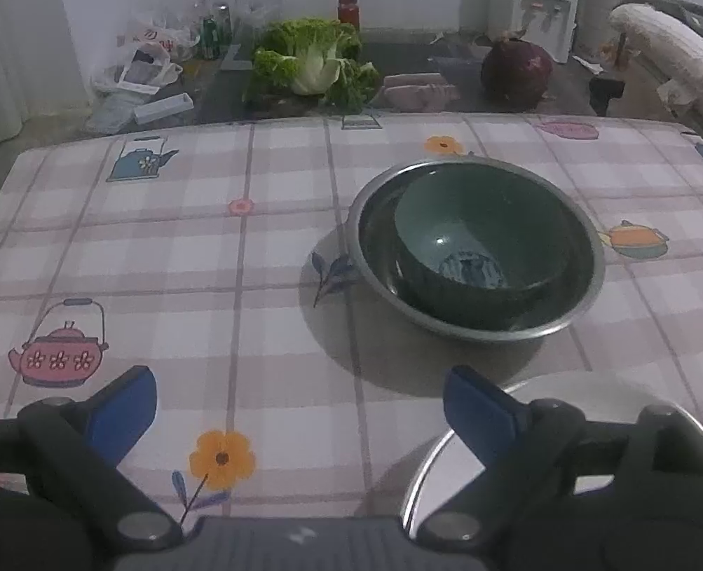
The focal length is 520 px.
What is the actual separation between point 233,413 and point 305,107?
44.3cm

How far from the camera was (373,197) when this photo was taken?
1.152 ft

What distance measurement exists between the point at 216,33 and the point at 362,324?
67.18 inches

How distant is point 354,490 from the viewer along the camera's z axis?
0.260 metres

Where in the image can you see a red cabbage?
(516, 72)

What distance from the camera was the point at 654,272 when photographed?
373mm

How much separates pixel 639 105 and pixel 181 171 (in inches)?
29.20

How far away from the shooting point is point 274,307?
34.4cm

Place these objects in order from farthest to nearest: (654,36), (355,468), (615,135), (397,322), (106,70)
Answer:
(106,70) → (654,36) → (615,135) → (397,322) → (355,468)

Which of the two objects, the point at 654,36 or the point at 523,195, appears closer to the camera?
the point at 523,195

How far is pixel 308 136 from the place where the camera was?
0.491 meters

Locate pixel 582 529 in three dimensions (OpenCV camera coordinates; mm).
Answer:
(31, 32, 59)

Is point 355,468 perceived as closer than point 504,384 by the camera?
Yes

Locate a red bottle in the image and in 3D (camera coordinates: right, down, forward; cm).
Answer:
(348, 9), at (0.8, -102.0, 175.3)

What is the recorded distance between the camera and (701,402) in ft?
0.954

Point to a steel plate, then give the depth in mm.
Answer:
(594, 394), 264 mm

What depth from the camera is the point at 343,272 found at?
0.368 m

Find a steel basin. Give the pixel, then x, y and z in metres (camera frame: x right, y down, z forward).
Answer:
(587,293), at (0.142, 0.006, 0.293)

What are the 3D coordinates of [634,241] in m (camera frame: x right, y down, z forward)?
(0.242, -0.033, 0.398)

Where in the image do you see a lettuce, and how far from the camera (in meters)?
[313, 62], 0.605 meters

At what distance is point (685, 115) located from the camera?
597 mm

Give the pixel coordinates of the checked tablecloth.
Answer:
(169, 279)

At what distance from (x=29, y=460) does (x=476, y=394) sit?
0.326 feet
